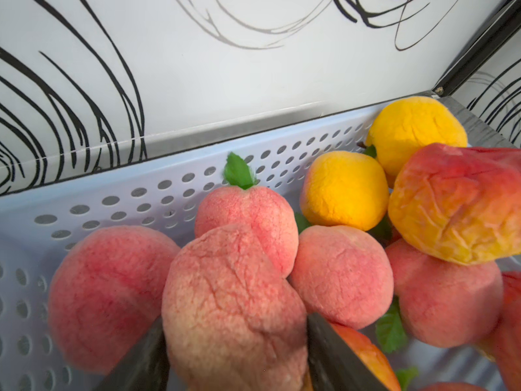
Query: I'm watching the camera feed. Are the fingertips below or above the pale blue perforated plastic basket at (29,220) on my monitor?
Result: Below
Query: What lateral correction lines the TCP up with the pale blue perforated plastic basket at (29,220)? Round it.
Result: Left by 4 inches
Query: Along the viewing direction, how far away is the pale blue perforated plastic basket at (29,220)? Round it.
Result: About 4 inches
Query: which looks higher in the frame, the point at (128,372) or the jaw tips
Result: The jaw tips
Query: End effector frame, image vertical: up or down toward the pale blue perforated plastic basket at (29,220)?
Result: Up
